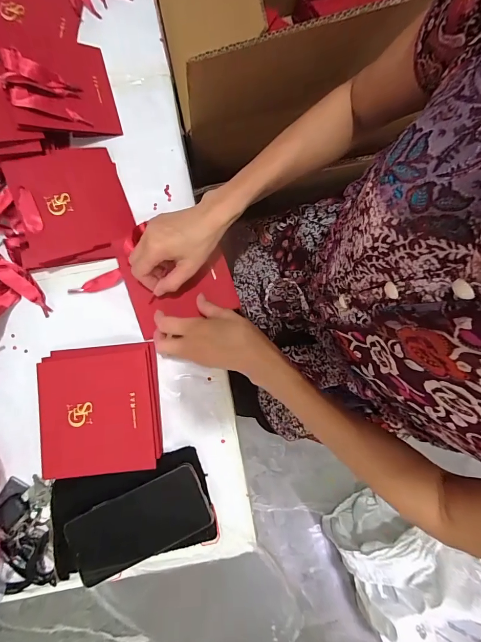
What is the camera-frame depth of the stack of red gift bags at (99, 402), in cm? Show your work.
Edges: (100, 346), (99, 474)
Actual size across the view ~ 16.2 cm
Size in the image = sqrt((100 - 99)**2 + (474 - 346)**2) = 128 px
Focal length ~ 330 px
Distance from the camera = focal length * actual size / size in the image = 330 * 16.2 / 128 = 41.8 cm
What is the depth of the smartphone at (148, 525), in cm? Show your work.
Edges: (73, 556), (205, 494)
Actual size across the view ~ 17.7 cm
Size in the image = sqrt((205 - 73)**2 + (556 - 494)**2) = 146 px
Distance from the camera = focal length * actual size / size in the image = 330 * 17.7 / 146 = 40.0 cm
